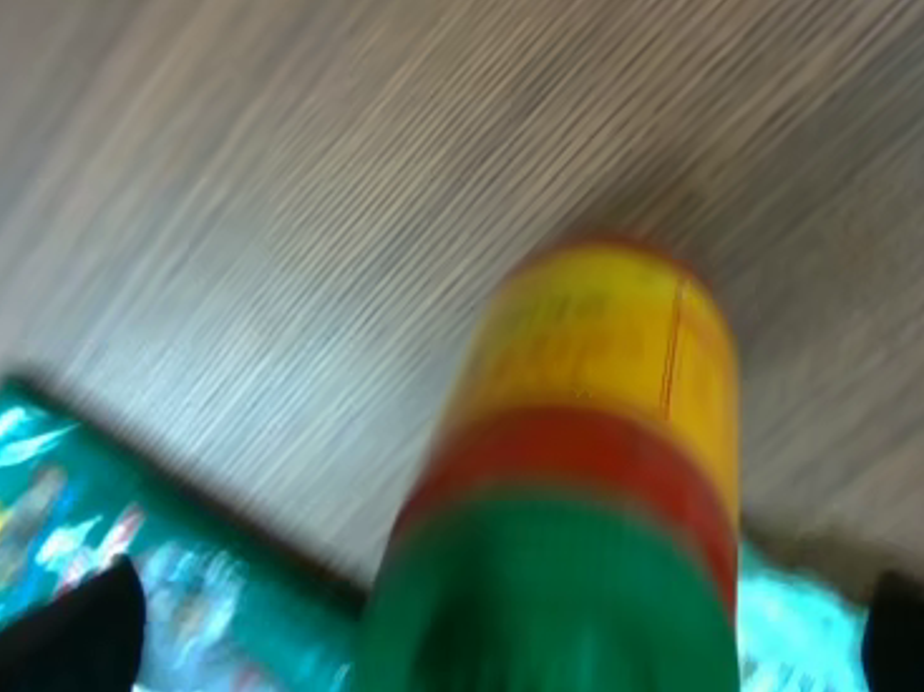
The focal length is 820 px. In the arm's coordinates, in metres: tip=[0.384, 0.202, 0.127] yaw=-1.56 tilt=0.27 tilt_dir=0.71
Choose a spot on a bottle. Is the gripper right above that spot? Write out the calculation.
Bottle: pixel (547, 627)
Going straight down, the gripper lands at: (501, 606)
Gap right in the picture ≈ 0.005 m
Gap up in the picture ≈ 0.001 m
Picture right, in the arm's axes = (cos(yaw), sin(yaw)) = (cos(-1.56), sin(-1.56)) = (0.011, -1.000)
Picture up, in the arm's axes = (-sin(yaw), cos(yaw)) = (1.000, 0.011)
Move = gap right * picture right + gap up * picture up = 0.005 * (0.011, -1.000) + 0.001 * (1.000, 0.011) = (0.001, -0.005) m
New position = tip + move = (0.384, 0.202) + (0.001, -0.005) = (0.385, 0.197) m
Distance to move = sqrt(0.001^2 + (-0.005)^2) = 0.005 m
Lined up (within 0.02 m)? 0.005 < 0.02, so yes
